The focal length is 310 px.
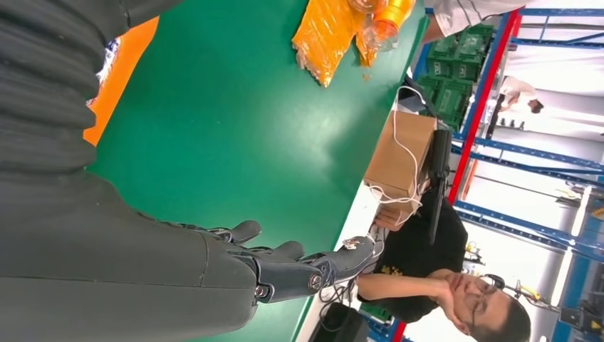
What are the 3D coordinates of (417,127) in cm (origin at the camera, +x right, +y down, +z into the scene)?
(28.5, -11.5, 74.8)

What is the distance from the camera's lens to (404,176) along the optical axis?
724mm

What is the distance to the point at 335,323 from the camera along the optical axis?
806mm

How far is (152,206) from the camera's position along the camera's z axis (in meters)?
0.29

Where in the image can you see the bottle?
[389, 21]

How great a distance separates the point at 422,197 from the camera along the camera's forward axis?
806 millimetres

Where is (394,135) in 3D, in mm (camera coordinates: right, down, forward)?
(231, -98, 759)

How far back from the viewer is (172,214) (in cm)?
31.0

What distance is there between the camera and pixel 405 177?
0.72m

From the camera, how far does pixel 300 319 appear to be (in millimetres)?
693

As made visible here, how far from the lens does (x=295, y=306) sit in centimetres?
64.9
